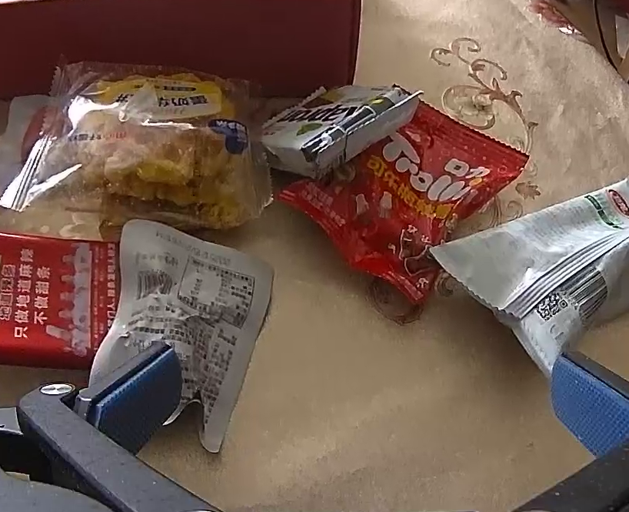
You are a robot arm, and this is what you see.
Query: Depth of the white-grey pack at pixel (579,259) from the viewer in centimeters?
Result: 20.9 cm
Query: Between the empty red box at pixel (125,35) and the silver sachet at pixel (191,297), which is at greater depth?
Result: The empty red box
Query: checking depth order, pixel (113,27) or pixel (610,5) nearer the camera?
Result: Pixel (113,27)
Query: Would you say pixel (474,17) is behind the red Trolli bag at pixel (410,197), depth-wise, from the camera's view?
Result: Yep
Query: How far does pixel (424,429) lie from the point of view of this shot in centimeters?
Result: 20.5 cm
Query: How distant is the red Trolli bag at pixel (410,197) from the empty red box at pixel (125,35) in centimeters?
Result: 16.9 cm
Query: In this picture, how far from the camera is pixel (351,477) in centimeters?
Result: 19.5 cm
